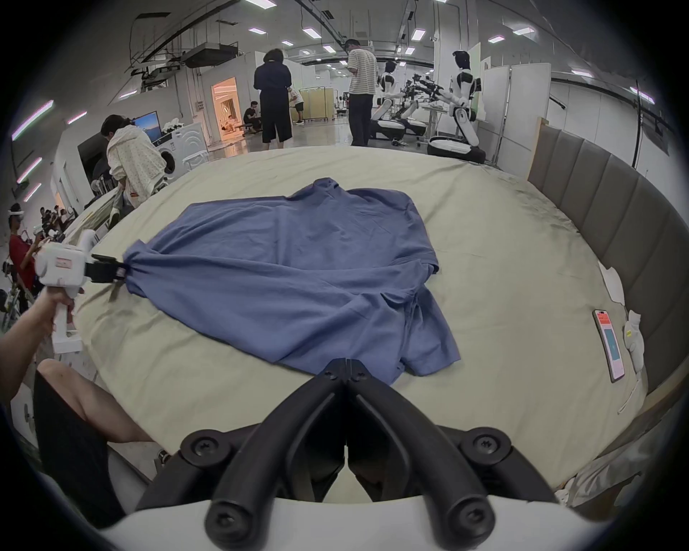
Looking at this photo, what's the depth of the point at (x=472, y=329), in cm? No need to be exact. Approximately 22 centimetres
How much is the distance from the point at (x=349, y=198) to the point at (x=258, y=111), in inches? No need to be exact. Approximately 292 inches
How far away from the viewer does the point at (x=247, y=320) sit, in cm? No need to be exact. Approximately 23 centimetres
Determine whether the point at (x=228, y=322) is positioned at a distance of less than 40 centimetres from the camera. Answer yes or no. Yes
